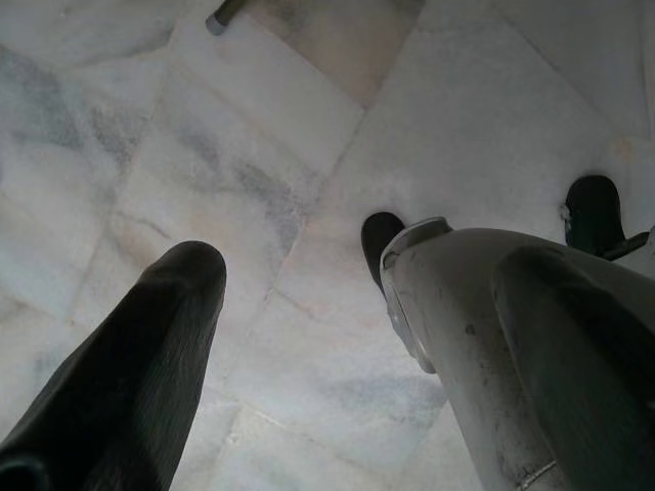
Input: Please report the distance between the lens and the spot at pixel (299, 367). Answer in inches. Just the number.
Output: 24.7
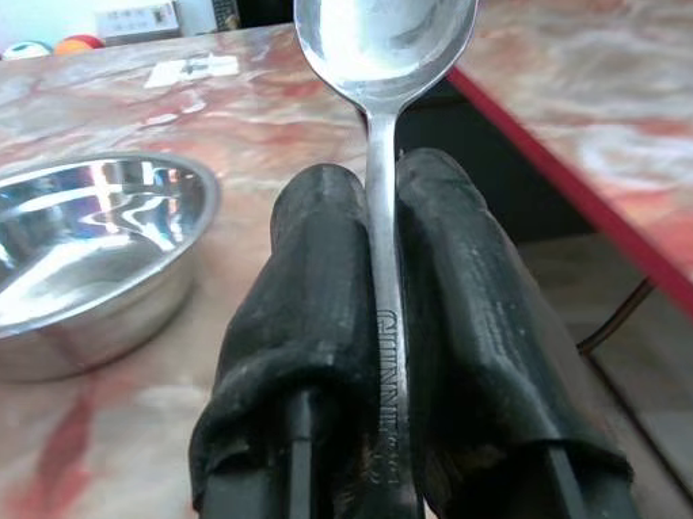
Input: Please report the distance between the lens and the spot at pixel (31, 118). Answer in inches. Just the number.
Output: 21.9
